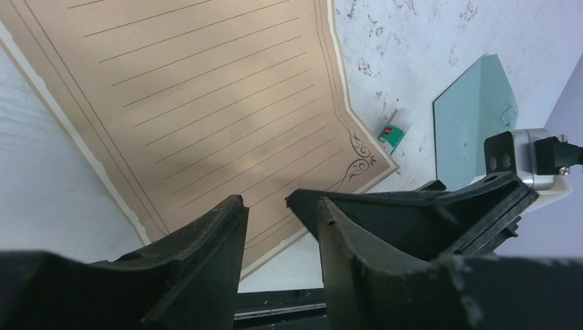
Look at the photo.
The approach-axis offset between the TCP and the glue stick is 0.133 metres.
With the gripper as reference, the glue stick sits to the right.
